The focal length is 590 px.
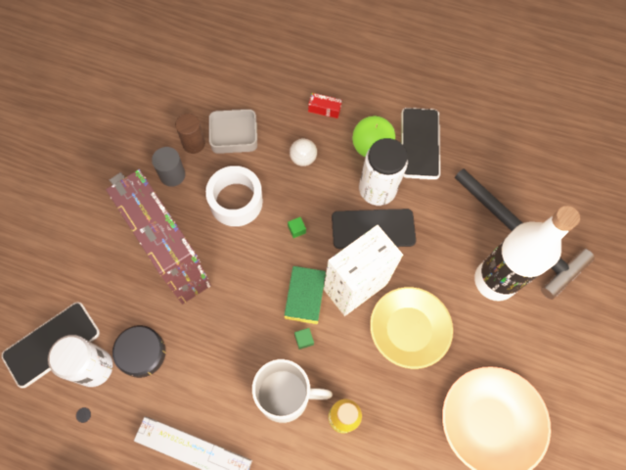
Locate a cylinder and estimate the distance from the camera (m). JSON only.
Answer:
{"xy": [190, 133], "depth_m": 1.081}

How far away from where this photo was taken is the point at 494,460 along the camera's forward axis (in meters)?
0.963

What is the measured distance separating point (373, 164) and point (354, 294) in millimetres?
228

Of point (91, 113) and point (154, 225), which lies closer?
point (154, 225)

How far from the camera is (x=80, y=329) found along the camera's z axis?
101.7 cm

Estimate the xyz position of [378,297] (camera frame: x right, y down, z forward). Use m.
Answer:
(0.116, 0.111, 1.062)

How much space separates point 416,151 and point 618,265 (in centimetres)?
41.9

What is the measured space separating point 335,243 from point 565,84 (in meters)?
0.588

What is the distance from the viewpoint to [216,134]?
1165 millimetres

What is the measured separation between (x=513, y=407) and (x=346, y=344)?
0.292 meters

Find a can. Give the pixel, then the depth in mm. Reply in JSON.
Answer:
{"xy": [79, 361], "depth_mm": 887}

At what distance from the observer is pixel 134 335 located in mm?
990

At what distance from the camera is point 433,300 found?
1.042 metres

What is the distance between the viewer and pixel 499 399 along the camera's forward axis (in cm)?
100.4

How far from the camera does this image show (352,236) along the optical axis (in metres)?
1.093

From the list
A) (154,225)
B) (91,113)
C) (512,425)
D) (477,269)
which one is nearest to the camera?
(154,225)

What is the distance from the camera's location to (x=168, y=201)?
1.116 metres

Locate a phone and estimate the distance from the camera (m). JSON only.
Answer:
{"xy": [39, 342], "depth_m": 1.007}

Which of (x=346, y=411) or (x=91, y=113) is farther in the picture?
(x=91, y=113)

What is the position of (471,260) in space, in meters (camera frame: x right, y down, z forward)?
(0.288, 0.047, 1.091)
